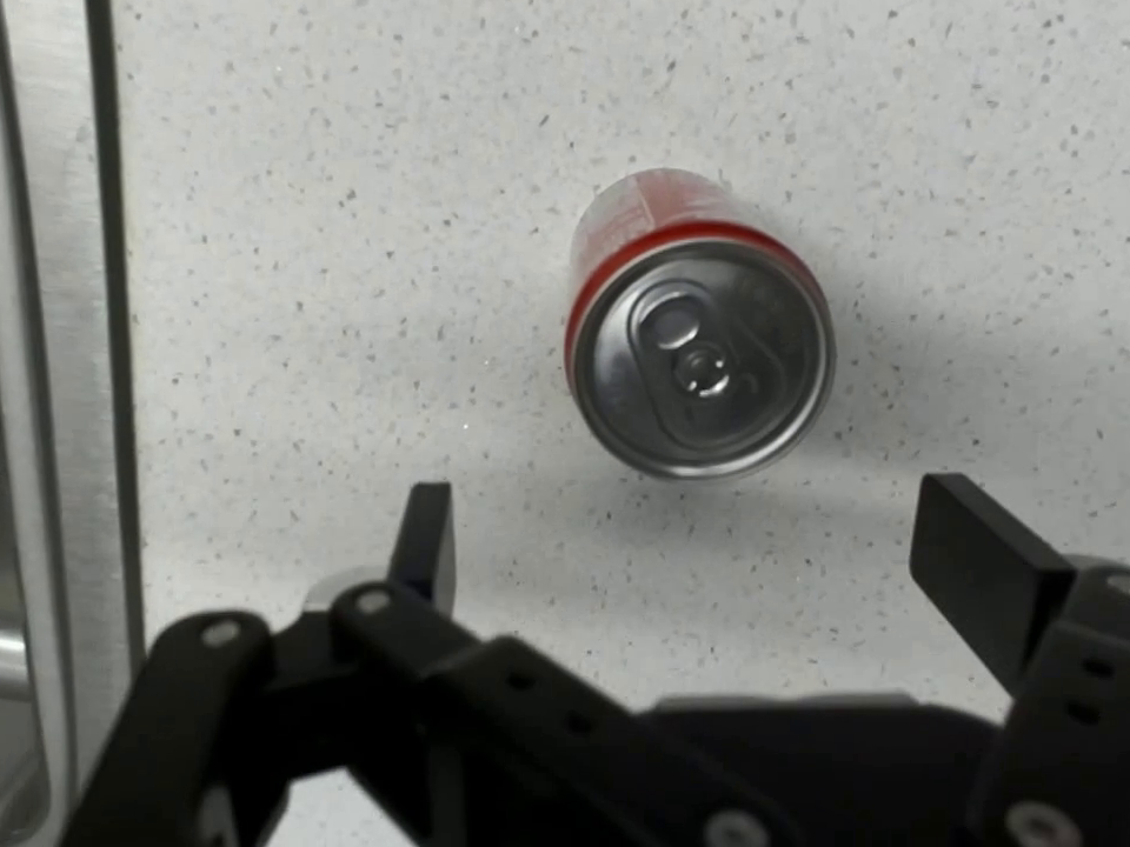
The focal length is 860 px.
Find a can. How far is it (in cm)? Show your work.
Position in the image: (699, 327)
Edges: (567, 323), (830, 323)
Apparent span = 830 - 567 = 263 px
Physical span ~ 5.2 cm
Distance = focal length * physical span / apparent span = 860 * 5.2 / 263 = 17.0 cm
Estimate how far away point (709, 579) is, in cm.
31.6
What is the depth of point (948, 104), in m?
0.250
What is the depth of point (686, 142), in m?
0.258
